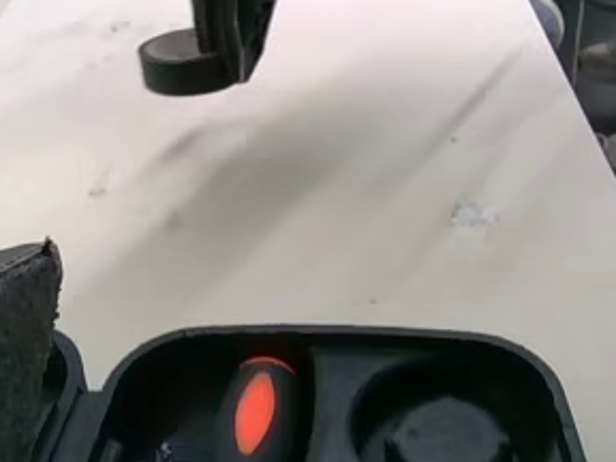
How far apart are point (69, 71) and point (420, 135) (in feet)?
0.770

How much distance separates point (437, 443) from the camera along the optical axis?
23.3 centimetres

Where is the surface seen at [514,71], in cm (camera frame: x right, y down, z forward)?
(11.6, -8.8, 48.6)

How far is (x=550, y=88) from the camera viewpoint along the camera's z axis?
464 millimetres

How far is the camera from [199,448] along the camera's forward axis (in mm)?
249

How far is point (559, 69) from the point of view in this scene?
1.590ft

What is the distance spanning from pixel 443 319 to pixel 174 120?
0.209 m

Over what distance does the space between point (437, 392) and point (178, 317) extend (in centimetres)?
11.2

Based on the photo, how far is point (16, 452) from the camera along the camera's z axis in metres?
0.081

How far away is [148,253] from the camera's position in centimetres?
35.8

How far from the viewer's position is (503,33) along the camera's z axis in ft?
1.753

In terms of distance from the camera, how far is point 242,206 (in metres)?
0.383

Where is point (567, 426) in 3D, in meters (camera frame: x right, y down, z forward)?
(0.070, 0.053, 0.223)

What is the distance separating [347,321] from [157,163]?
0.155 metres

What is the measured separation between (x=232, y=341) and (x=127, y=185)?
0.561ft

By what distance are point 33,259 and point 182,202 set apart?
29.7 cm

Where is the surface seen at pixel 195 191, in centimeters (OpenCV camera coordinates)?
(-5.2, -1.8, 39.6)

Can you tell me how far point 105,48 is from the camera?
563mm
